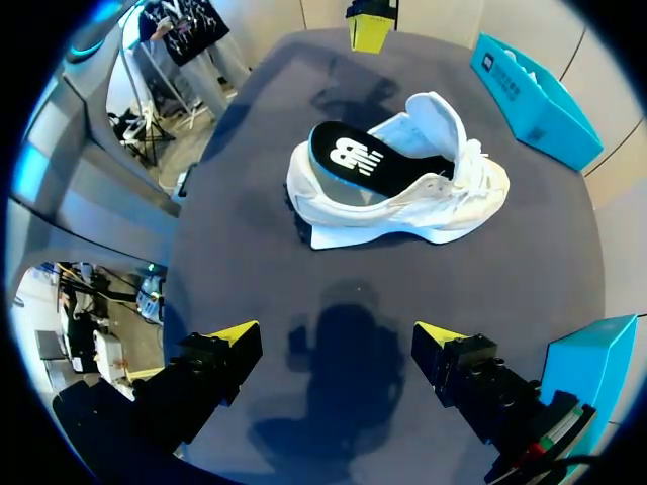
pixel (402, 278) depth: 24.4 cm
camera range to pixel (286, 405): 21.3 cm
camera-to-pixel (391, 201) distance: 16.9 cm
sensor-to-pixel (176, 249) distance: 27.9 cm
